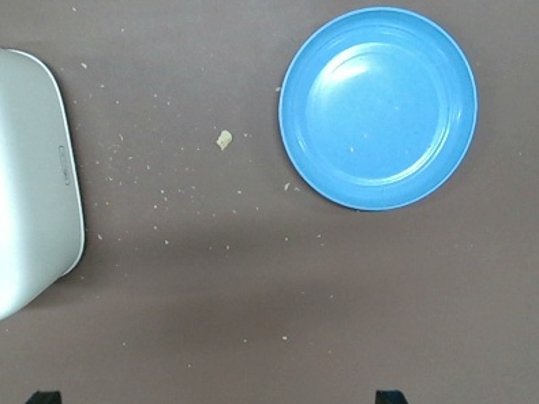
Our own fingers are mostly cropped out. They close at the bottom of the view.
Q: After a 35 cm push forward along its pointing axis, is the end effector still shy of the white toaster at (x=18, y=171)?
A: nope
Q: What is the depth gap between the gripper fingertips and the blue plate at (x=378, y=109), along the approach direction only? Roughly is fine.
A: around 39 cm
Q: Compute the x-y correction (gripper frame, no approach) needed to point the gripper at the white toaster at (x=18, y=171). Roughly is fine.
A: left 17 cm / up 6 cm
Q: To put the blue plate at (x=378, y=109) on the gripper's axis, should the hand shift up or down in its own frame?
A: up
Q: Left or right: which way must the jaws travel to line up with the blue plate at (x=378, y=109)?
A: right
